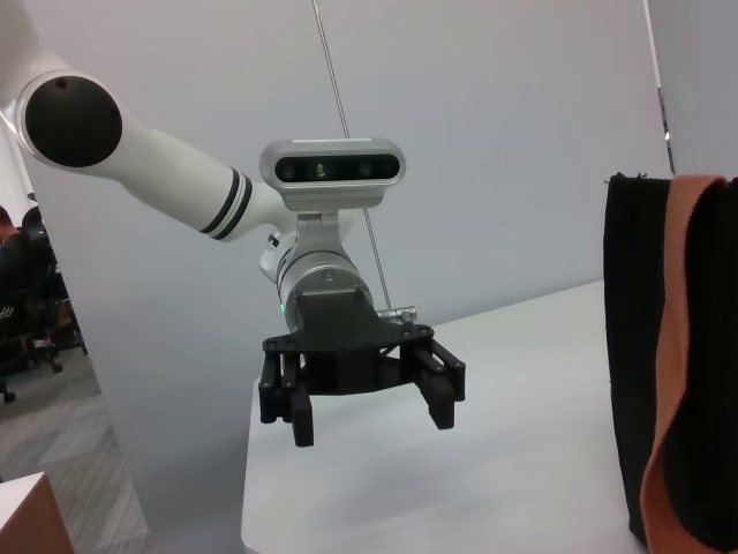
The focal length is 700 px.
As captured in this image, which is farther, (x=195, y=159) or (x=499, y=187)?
(x=499, y=187)

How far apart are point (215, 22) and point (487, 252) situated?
1.434 feet

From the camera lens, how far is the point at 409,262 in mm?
907

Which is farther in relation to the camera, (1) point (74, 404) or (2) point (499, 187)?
(1) point (74, 404)

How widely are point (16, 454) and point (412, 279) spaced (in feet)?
7.115

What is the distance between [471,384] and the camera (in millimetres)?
681

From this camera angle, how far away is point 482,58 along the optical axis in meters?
0.872

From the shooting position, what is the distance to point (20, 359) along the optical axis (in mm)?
3378

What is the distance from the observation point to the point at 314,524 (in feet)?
1.627

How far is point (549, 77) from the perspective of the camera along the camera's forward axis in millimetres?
889

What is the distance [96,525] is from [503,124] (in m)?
1.552

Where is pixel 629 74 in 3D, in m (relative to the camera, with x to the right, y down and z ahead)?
(0.322, -0.261, 0.901)

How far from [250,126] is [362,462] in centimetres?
45.7

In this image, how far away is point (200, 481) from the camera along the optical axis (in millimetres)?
947

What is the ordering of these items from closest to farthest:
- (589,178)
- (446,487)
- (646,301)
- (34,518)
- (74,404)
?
1. (646,301)
2. (446,487)
3. (589,178)
4. (34,518)
5. (74,404)

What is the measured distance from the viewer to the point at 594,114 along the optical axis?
90.5cm

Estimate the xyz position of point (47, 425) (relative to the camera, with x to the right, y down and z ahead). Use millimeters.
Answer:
(-1276, 569, 2735)

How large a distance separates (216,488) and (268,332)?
22.9 centimetres

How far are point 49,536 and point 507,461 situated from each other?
1.049 m

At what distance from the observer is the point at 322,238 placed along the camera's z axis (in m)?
0.524

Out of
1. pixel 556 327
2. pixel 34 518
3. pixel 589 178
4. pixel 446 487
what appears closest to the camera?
pixel 446 487

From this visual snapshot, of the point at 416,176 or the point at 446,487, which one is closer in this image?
the point at 446,487

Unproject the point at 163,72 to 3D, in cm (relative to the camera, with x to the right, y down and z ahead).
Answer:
(-25.1, -24.3, 82.7)
